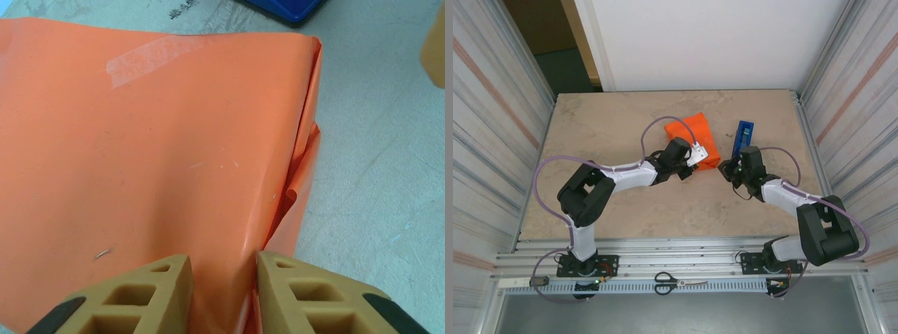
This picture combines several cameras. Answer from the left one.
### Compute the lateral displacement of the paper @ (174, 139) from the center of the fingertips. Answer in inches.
left 0.7 in

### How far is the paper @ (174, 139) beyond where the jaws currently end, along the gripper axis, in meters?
0.030 m

